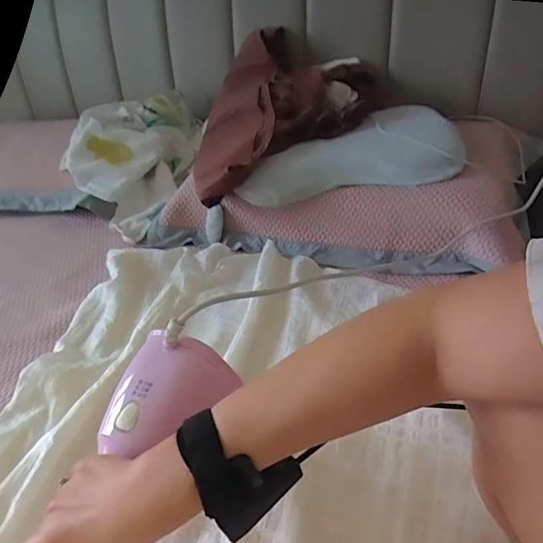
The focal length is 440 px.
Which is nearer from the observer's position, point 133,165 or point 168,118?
point 133,165

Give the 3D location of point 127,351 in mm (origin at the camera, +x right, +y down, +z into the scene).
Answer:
(-185, 103, 561)

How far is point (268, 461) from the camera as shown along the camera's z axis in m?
0.280

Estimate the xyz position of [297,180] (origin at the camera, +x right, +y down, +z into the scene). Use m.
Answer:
(0.042, -0.145, 0.692)

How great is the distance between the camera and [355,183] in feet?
2.248

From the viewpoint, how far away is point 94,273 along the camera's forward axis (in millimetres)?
754

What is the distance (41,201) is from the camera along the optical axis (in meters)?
0.911

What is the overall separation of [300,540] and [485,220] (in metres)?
0.458

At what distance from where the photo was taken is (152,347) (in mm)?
403

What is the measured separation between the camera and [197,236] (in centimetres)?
78.7

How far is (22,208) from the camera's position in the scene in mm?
920

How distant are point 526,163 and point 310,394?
0.676 m

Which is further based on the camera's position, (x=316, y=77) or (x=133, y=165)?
(x=133, y=165)

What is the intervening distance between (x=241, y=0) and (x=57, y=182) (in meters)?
0.535

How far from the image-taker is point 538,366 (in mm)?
229

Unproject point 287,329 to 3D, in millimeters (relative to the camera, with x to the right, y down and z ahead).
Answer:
(22, 79, 592)

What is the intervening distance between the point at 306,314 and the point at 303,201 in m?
0.204

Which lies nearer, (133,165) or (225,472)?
(225,472)

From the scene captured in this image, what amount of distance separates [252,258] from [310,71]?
0.321m

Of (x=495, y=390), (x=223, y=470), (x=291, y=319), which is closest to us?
(x=495, y=390)

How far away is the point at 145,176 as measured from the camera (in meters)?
0.871

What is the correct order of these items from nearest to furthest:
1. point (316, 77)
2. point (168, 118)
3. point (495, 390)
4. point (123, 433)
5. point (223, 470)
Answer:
point (495, 390) → point (223, 470) → point (123, 433) → point (316, 77) → point (168, 118)

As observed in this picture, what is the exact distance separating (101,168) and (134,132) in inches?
4.13
